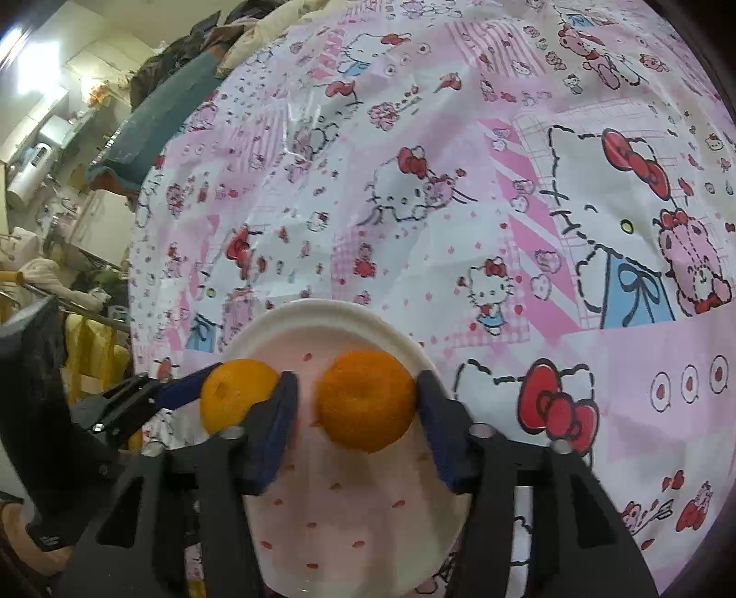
In terms of distance to the camera, between the pink Hello Kitty cloth at (514, 179) and the small orange at (366, 395) the larger belongs to the pink Hello Kitty cloth.
A grasp on the small orange at (366, 395) requires a jaw opening of about thirty-seven millimetres.
Looking through the camera, the plate at (346, 524) is about one hundred thirty-five millimetres away.
